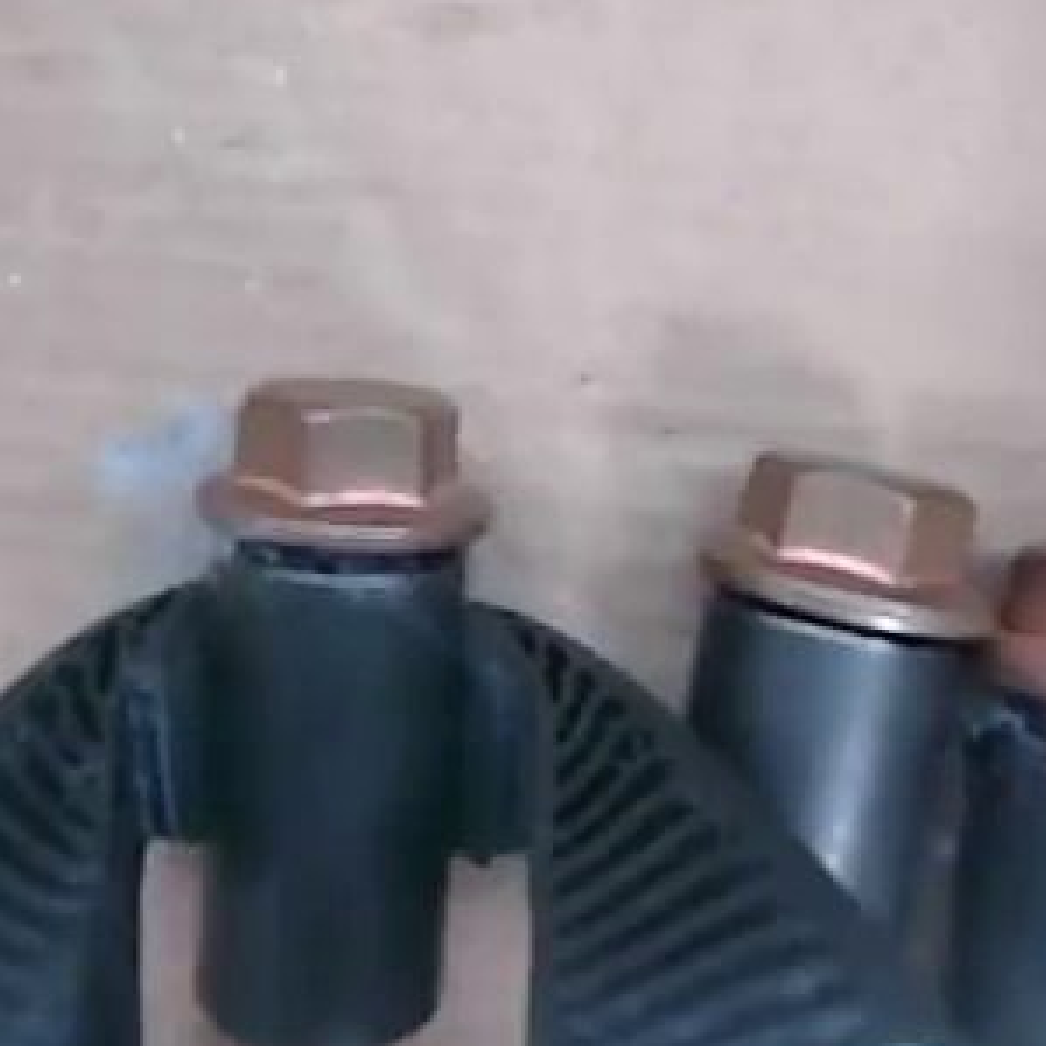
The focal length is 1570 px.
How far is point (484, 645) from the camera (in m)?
0.12
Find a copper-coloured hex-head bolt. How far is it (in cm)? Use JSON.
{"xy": [344, 463], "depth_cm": 10.9}
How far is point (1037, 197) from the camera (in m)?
0.12
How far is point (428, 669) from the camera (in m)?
0.11
